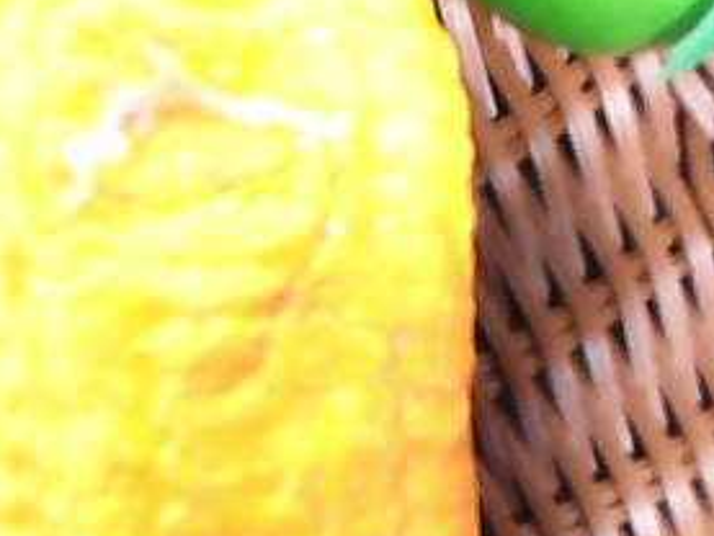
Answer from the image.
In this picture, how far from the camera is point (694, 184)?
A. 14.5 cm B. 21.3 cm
A
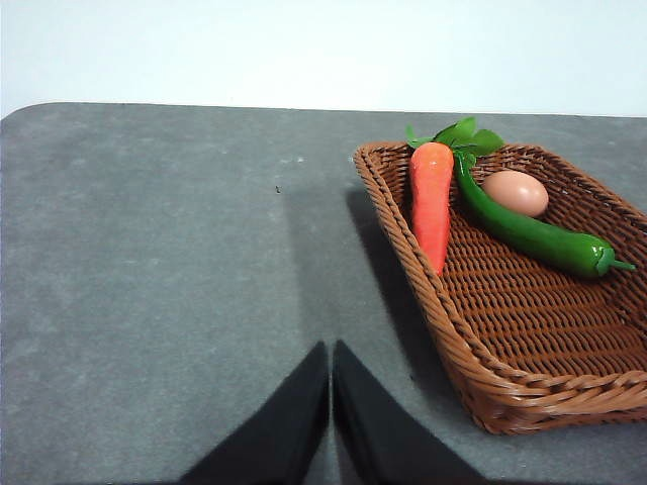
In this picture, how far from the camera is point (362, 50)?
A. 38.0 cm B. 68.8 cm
B
